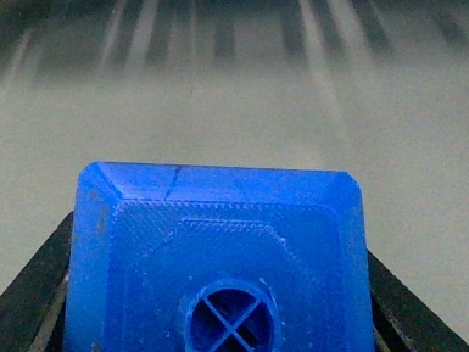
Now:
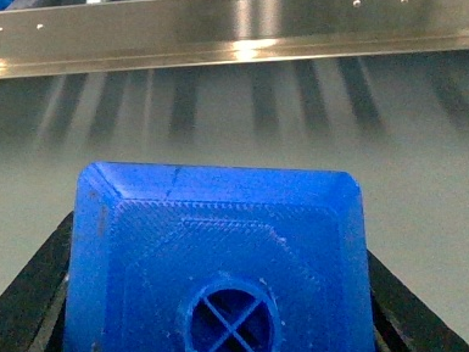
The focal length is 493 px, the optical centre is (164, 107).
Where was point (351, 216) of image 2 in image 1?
on the gripper
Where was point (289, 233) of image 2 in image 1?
on the gripper
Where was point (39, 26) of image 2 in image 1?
out of view
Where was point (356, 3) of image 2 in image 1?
out of view
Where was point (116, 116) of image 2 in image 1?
[167, 45]
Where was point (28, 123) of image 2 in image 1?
[92, 52]
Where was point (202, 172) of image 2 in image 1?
on the gripper
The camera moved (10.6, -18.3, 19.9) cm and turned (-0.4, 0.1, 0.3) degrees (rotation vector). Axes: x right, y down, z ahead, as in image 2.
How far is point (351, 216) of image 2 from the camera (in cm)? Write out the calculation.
In image 1: it moves with the camera, so can't triangulate
Depth by eye ~ 6.7 cm
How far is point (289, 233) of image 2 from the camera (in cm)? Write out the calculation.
In image 1: it moves with the camera, so can't triangulate
Depth by eye ~ 6.6 cm
